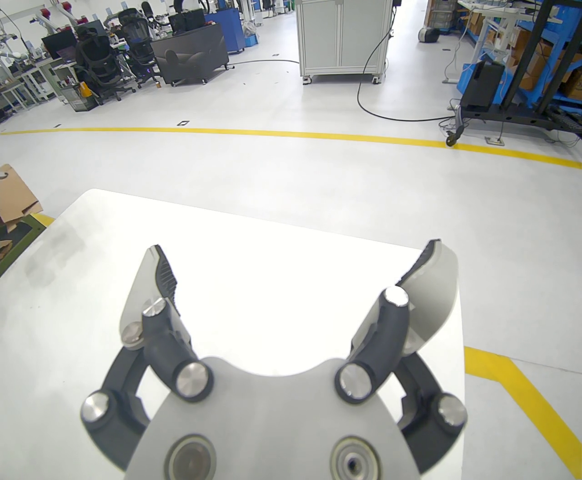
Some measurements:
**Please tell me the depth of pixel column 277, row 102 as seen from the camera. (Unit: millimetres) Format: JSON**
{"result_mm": 2285}

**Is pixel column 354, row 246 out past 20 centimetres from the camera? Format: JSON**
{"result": true}

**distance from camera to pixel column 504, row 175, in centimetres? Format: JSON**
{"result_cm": 129.0}

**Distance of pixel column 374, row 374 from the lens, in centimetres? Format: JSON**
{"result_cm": 5.8}

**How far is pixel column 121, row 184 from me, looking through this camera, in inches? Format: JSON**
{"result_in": 64.8}

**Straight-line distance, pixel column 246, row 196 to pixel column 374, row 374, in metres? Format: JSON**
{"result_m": 1.403}

